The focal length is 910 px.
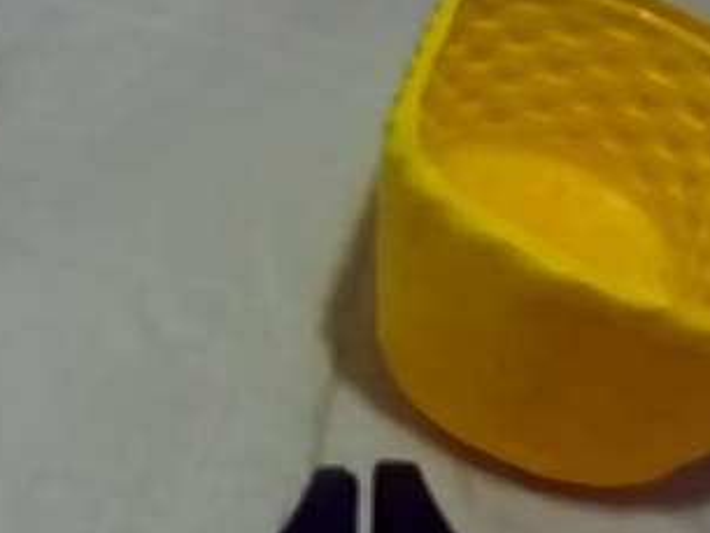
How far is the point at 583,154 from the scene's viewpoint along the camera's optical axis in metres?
0.447

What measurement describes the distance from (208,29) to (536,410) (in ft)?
0.995

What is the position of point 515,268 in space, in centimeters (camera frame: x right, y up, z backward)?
(4.5, -0.1, -25.3)

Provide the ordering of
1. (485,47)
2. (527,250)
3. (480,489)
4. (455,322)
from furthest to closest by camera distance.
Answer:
1. (485,47)
2. (480,489)
3. (455,322)
4. (527,250)

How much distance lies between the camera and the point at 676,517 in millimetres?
323

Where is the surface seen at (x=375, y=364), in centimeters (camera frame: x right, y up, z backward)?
(0.8, -3.7, -34.7)

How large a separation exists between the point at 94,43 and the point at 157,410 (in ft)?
0.766

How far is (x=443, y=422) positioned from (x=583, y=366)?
0.068 m

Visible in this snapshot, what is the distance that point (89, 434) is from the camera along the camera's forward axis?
296mm

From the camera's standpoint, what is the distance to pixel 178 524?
0.921 feet

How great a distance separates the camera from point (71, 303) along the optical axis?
0.334 m

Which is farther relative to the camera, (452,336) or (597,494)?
(597,494)

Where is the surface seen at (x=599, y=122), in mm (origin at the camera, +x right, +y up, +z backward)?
(121, 73, -437)

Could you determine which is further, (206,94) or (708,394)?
(206,94)

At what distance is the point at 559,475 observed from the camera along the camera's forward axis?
314 millimetres

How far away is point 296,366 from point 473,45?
0.559ft

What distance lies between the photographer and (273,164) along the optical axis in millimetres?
419

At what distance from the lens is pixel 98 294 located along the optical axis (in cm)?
34.1

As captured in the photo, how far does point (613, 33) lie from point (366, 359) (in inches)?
7.80

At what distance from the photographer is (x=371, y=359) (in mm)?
349

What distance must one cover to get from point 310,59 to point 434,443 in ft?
0.809

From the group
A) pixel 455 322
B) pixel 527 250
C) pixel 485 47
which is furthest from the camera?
pixel 485 47

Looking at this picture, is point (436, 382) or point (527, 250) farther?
point (436, 382)
